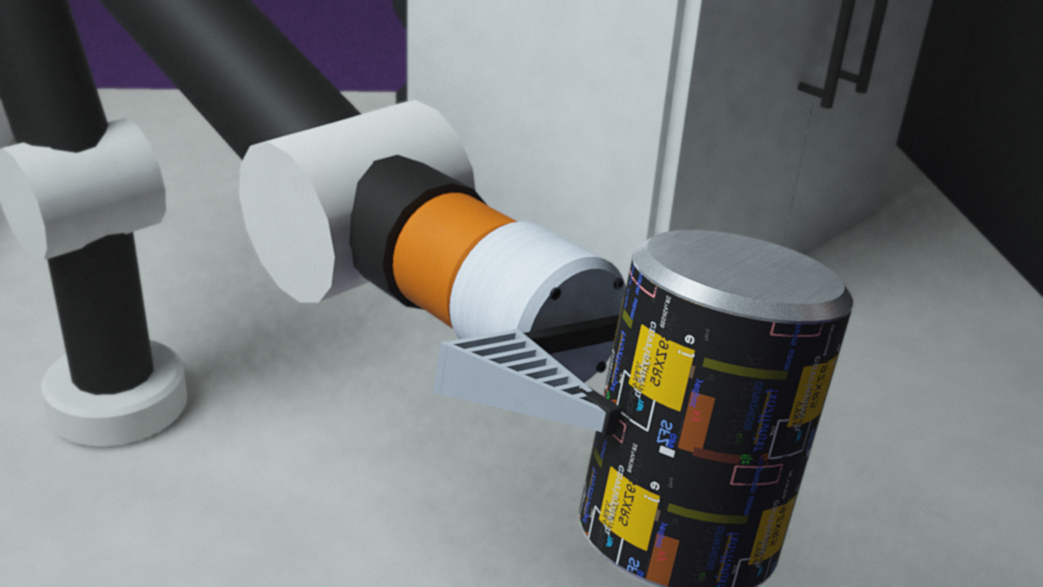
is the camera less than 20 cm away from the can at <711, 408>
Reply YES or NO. NO
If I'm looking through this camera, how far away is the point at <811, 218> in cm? 112.2 cm
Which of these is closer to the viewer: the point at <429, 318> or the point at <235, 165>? the point at <429, 318>
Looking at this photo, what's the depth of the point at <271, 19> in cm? 392.8 cm
